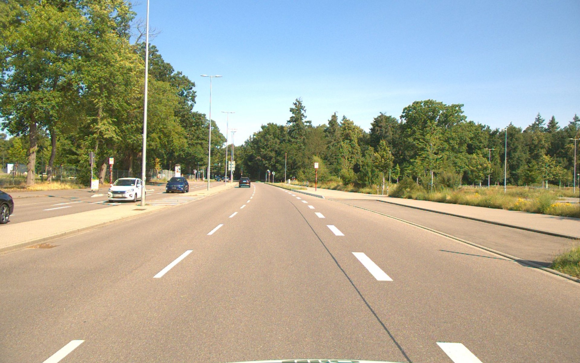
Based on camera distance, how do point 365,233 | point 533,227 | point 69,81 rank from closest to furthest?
point 365,233, point 533,227, point 69,81

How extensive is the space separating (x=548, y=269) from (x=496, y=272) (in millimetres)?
1133

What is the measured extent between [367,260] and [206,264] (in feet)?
9.65

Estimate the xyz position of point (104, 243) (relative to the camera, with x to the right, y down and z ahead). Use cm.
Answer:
(-437, 143, 1124)

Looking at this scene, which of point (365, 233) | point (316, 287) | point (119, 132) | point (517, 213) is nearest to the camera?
point (316, 287)

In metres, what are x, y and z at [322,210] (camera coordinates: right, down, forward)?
(1.28, 1.42, 22.37)

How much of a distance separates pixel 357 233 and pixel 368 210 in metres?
10.2

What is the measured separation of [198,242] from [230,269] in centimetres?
363

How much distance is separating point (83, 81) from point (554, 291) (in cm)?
4032

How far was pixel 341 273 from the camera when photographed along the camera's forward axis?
759 cm

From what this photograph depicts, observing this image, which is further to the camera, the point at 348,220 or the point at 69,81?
the point at 69,81

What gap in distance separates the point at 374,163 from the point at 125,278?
50.1 metres

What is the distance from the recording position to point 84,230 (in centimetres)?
1406

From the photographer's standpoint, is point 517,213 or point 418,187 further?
point 418,187

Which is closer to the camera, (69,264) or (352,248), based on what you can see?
(69,264)

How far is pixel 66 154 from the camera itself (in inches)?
2793

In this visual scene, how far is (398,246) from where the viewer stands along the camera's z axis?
1106 centimetres

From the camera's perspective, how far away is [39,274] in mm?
7639

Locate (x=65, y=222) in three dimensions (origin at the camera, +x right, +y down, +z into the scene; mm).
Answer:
(-6929, 1269, 14743)

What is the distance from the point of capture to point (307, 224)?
15938 mm

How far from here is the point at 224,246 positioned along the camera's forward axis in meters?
10.8

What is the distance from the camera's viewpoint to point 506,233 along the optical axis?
1410 centimetres

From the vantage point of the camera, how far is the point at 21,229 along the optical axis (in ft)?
41.9
